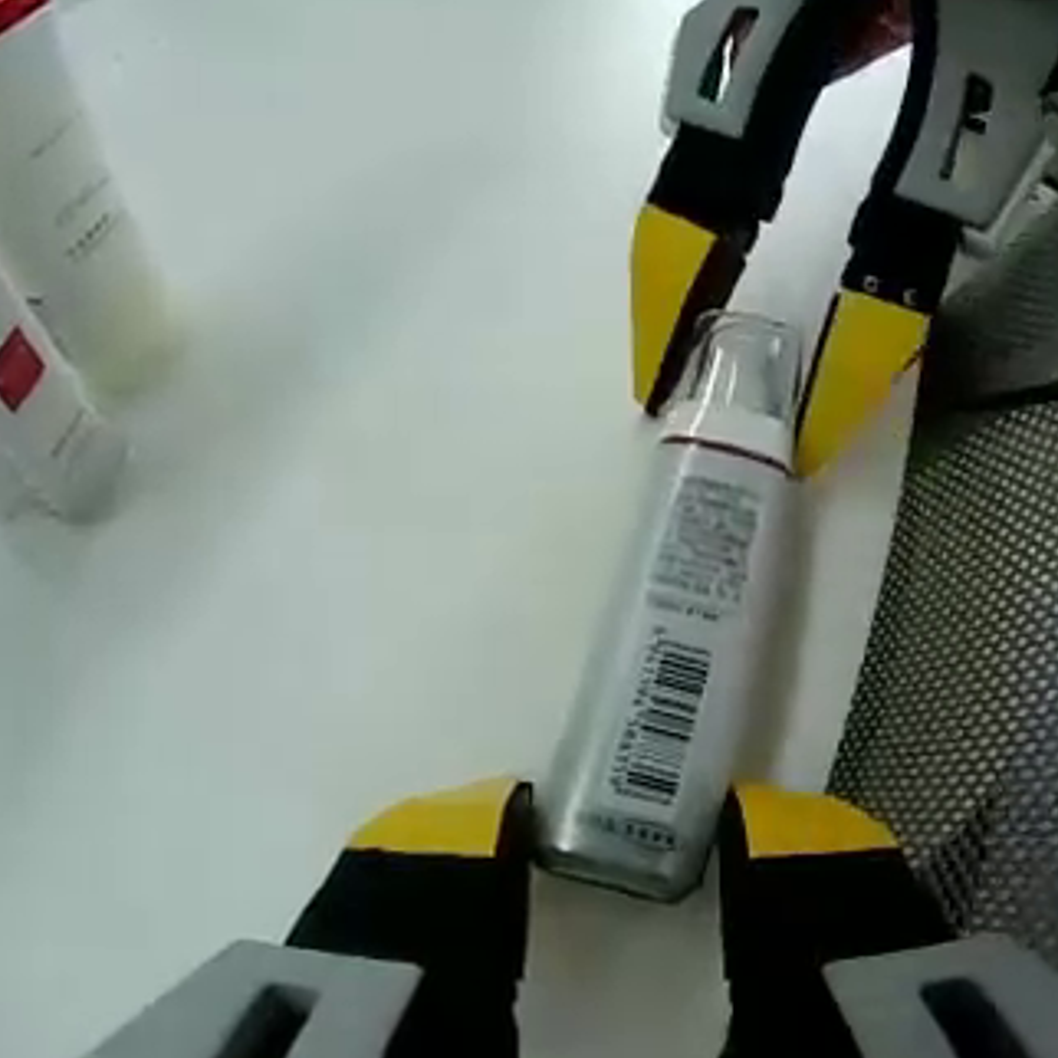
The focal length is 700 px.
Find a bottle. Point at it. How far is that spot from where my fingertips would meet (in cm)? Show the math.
Where the fingertips would meet: at (593, 733), depth ≈ 12.4 cm
Bottle: at (652, 744), depth ≈ 10.4 cm
Forward = object depth − fingertip depth = 10.4 − 12.4 = -2.0 cm
Right of the fingertips ≈ 1.0 cm
Down from the fingertips ≈ -0.6 cm
Straight-line distance = √(forward² + right² + down²) = √((-2.0)² + 1.0² + (-0.6)²) = 2.3 cm
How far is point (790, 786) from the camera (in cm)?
12.2
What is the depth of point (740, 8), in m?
0.135
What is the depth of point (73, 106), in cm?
12.3
